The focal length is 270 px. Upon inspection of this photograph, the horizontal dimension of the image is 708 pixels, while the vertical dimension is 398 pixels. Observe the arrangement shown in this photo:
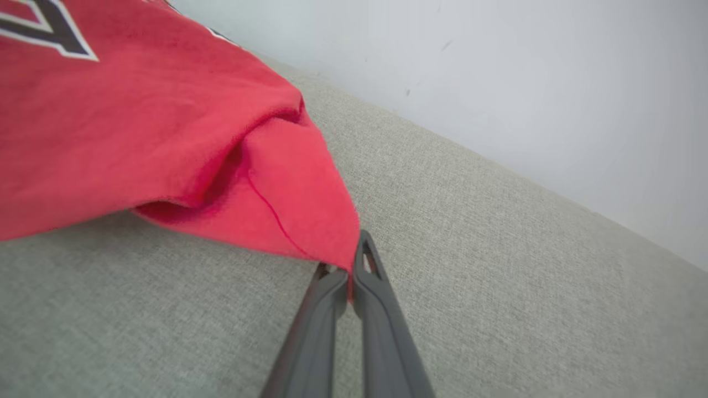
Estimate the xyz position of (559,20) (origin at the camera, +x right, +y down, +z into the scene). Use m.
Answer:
(0.208, -0.178, 0.261)

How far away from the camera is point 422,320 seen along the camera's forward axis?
14.7 cm

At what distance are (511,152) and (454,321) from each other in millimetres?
309

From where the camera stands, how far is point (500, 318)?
161 mm

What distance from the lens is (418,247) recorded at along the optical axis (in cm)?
17.7

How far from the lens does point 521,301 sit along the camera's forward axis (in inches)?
6.82

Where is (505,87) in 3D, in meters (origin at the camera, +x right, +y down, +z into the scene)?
(0.186, -0.134, 0.325)

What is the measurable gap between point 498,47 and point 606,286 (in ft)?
0.846

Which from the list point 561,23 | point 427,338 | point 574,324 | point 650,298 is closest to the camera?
point 427,338

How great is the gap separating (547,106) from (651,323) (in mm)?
244

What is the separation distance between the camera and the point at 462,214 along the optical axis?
0.681ft

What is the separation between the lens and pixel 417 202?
203mm

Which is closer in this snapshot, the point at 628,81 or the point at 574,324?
the point at 574,324

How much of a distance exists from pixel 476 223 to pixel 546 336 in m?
0.083

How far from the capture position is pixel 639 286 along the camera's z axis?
0.707 ft

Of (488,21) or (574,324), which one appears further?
(488,21)

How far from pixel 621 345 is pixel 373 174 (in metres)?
0.208

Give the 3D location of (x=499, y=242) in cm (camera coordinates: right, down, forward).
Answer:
(10.9, 3.3, 19.9)

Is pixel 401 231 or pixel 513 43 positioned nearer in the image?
pixel 401 231

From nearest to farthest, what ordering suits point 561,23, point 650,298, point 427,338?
1. point 427,338
2. point 650,298
3. point 561,23

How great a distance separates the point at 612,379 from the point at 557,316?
0.152 feet

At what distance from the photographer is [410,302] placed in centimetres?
15.1

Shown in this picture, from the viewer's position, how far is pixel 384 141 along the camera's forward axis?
24.1cm
